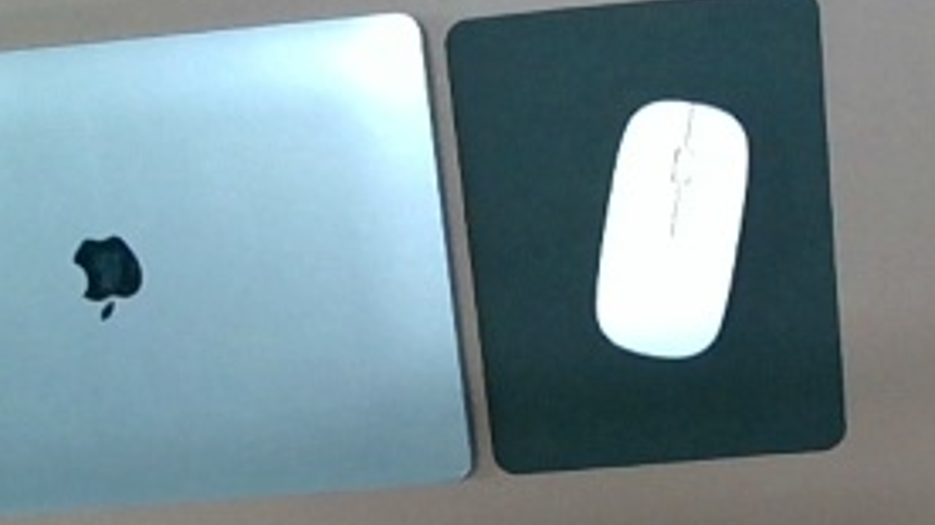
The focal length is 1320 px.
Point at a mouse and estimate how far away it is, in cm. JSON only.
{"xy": [672, 225], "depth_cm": 58.5}
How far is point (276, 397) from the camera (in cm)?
60.6
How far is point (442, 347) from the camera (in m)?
0.60
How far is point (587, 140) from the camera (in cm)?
58.0
